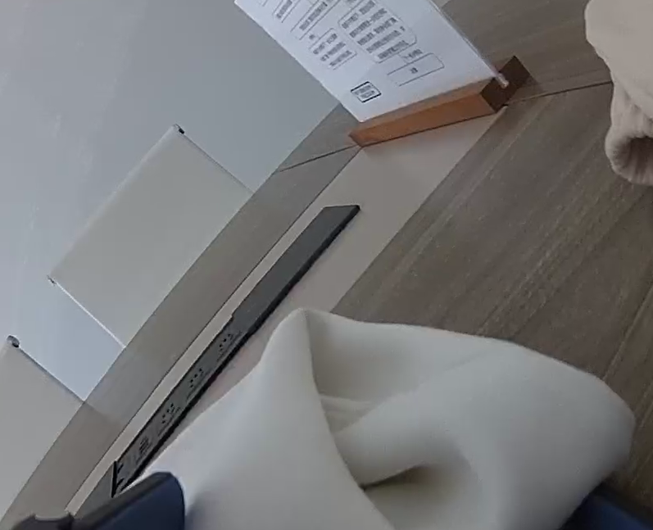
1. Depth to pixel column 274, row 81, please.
It's roughly 2291 mm from the lens.
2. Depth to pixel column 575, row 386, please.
It's roughly 118 mm from the lens.
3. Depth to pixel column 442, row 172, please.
It's roughly 395 mm from the lens.
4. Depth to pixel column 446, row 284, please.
It's roughly 293 mm from the lens.
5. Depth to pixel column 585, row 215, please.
It's roughly 246 mm from the lens.
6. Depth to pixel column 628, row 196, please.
It's roughly 232 mm from the lens.
